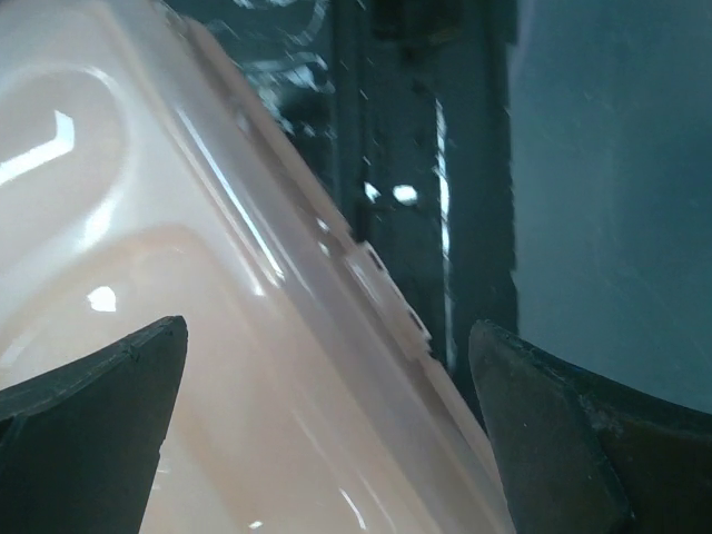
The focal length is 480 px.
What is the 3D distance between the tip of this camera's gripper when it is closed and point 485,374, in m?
0.049

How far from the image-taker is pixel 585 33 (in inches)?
15.20

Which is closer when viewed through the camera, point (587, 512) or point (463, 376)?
point (587, 512)

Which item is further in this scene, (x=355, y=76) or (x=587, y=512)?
(x=355, y=76)

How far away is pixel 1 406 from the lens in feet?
0.259

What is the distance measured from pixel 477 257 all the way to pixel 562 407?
309 mm

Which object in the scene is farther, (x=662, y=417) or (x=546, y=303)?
(x=546, y=303)

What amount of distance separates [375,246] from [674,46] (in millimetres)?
280

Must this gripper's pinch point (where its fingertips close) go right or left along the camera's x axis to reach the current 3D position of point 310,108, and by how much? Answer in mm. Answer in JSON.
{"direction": "left", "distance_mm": 28}

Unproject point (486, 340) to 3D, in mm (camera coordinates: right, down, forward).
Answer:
(36, 21, 135)

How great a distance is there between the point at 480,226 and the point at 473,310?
0.068m

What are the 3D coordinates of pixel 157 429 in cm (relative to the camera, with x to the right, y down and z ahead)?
(-5.4, 4.4, 12.6)

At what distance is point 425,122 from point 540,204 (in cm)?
11.2

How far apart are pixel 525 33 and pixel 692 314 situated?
0.258 meters

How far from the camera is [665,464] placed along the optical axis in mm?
63

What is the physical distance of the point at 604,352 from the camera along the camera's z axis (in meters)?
0.390

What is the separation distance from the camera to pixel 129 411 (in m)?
0.109

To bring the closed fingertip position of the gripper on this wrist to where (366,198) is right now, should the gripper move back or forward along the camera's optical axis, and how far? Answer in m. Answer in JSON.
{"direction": "forward", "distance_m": 0.248}

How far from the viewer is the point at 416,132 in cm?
39.4

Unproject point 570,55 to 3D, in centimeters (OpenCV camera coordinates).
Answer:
(16.9, -16.7, 38.6)

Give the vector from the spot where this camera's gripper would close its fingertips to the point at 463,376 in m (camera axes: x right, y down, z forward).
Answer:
(0.096, 0.070, 0.246)

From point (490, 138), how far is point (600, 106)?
0.089m

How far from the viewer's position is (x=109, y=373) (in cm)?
9.8

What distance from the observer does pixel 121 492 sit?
10.5 centimetres

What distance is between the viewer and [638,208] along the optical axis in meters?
0.387
